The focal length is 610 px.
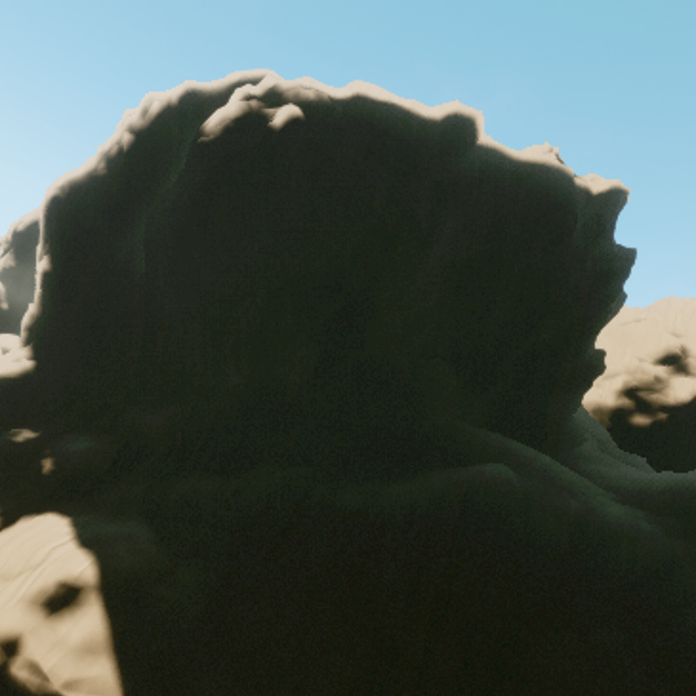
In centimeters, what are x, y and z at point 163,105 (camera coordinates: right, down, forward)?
(-997, -1299, 3157)

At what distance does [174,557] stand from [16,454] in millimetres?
9607

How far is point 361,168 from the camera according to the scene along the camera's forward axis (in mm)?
31569

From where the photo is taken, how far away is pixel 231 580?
2537 cm

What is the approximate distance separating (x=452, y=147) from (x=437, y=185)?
229 cm

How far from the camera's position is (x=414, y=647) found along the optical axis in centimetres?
2554

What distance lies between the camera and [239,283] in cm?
3118

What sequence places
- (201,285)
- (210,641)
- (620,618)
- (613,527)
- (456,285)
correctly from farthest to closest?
(456,285), (201,285), (613,527), (620,618), (210,641)

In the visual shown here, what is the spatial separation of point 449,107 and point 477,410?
17.0 metres

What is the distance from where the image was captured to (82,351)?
31917mm

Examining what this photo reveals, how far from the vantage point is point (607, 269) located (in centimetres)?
4046

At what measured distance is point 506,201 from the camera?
121 ft

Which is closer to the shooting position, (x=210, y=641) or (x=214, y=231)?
(x=210, y=641)

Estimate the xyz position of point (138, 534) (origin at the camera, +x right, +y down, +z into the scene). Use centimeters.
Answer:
(-915, 808, 2541)

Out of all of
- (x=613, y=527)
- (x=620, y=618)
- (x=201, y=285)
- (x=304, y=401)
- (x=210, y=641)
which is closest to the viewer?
(x=210, y=641)

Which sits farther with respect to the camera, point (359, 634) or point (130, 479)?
point (130, 479)

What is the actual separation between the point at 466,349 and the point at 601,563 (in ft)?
44.6

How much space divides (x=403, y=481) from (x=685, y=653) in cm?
1251

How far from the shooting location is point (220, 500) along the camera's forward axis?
2855 cm

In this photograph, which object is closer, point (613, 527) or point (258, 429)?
point (613, 527)

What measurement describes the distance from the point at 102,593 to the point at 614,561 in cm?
2045

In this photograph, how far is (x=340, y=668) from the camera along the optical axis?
80.3 ft

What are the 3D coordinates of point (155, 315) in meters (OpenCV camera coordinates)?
(-10.74, -1.84, 32.59)
